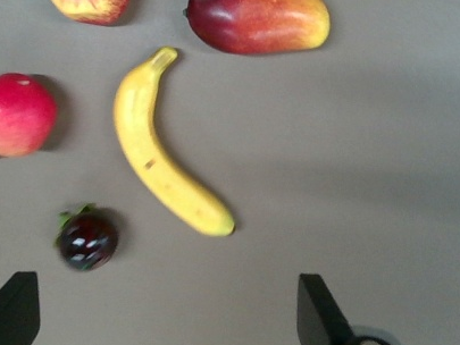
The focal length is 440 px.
With a barrier placed midway between the banana at (141, 137) and the pink-red fruit at (14, 115), which side of it in the image, right or left, would the arm reach to grab the banana at (141, 137)? -> right
Trimming the picture from its left side, which would disappear sooner: the pink-red fruit at (14, 115) or the banana at (141, 137)? -> the pink-red fruit
